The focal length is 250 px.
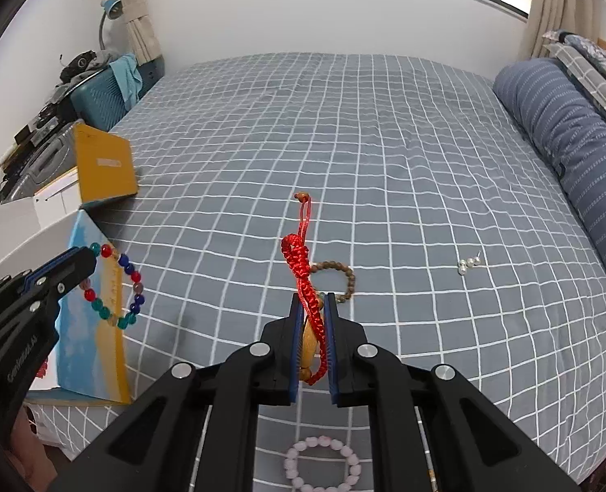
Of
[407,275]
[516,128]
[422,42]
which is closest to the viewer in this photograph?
[407,275]

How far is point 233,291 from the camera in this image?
287mm

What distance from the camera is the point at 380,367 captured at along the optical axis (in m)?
0.07

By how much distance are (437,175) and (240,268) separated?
1.238ft

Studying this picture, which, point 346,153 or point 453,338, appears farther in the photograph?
point 346,153

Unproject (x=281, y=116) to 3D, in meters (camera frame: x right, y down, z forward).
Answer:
(-0.056, -0.322, 0.568)

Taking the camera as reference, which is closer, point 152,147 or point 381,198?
point 381,198

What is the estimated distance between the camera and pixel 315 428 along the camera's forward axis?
19.3 centimetres

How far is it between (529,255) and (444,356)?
0.24 meters

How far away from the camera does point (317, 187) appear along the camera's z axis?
0.39 meters

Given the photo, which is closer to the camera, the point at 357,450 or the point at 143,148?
the point at 357,450

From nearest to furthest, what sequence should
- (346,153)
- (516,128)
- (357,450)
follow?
(357,450) < (346,153) < (516,128)

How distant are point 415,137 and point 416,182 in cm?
17.5

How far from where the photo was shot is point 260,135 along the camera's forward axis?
51.8cm

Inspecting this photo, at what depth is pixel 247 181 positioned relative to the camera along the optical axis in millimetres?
414

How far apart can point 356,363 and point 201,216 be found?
1.156 feet

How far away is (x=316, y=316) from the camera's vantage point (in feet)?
0.35

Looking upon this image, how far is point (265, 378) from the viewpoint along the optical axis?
0.07 m

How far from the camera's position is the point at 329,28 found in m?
0.70

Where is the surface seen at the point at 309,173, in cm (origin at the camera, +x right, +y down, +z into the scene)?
(1.0, -12.5, 42.0)

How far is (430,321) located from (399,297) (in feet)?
0.15

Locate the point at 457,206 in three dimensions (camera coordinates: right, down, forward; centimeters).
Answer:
(25.5, -6.5, 35.5)

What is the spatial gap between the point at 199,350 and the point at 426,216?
0.35m
